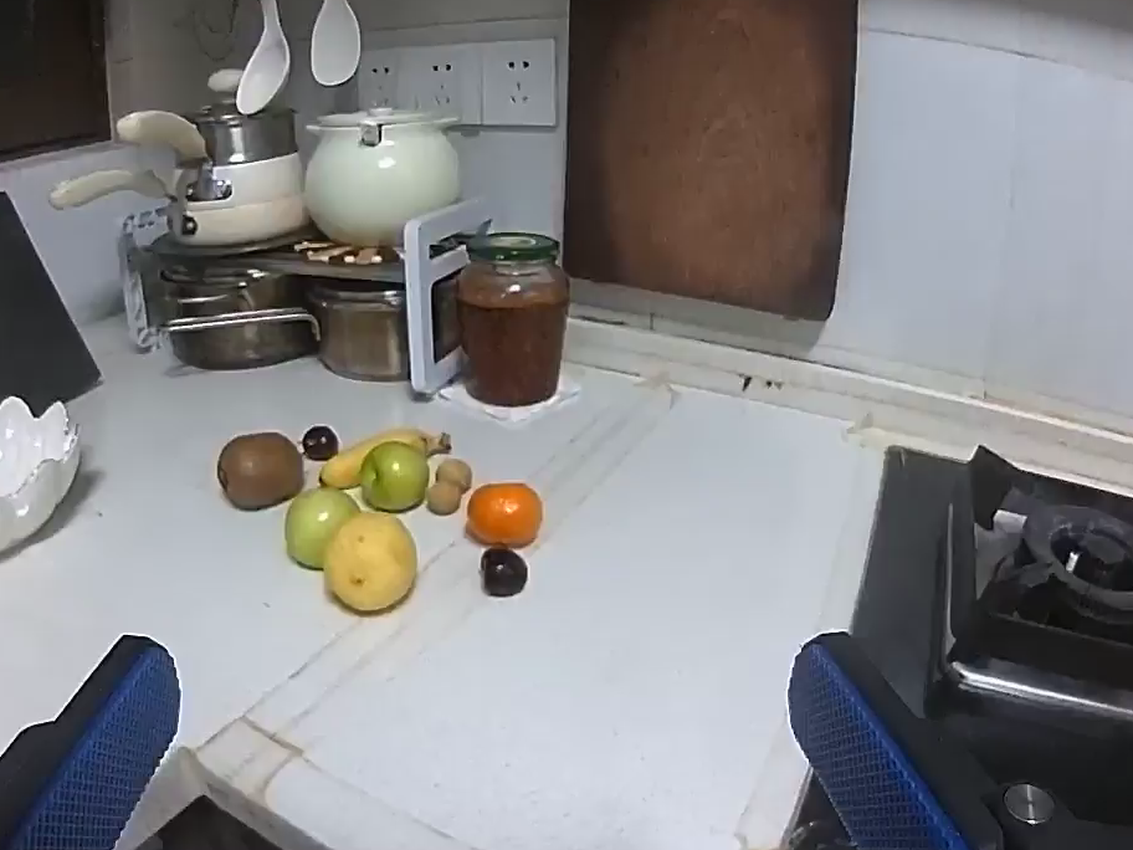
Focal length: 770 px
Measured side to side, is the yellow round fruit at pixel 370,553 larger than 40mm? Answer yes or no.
yes
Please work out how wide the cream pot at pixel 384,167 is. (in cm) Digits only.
14.9
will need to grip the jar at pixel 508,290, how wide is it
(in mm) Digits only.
94
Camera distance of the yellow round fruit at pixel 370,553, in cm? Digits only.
41.2
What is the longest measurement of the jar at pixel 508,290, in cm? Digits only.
15.5
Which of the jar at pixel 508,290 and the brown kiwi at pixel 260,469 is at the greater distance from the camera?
jar
